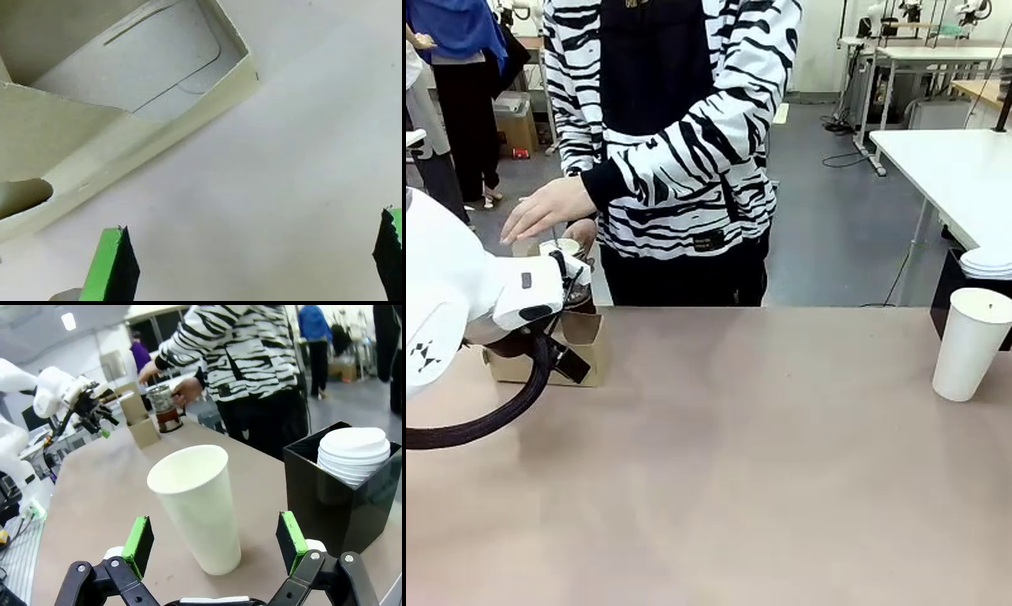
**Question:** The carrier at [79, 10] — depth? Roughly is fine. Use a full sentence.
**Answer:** The carrier at [79, 10] is at a depth of 22 centimeters.

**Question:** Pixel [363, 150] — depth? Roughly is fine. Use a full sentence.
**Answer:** Pixel [363, 150] is at a depth of 22 centimeters.

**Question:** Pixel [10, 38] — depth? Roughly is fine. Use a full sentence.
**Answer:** Pixel [10, 38] is at a depth of 20 centimeters.

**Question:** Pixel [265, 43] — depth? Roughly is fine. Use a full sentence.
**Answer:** Pixel [265, 43] is at a depth of 24 centimeters.

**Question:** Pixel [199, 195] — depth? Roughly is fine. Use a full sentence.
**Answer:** Pixel [199, 195] is at a depth of 24 centimeters.

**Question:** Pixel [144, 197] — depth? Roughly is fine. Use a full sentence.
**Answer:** Pixel [144, 197] is at a depth of 25 centimeters.

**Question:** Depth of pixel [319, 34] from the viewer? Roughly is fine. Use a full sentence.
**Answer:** The camera is separated from pixel [319, 34] by 23 centimeters.

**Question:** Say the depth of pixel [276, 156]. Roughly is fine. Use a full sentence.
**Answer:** The distance from the camera to pixel [276, 156] is 23 centimeters.

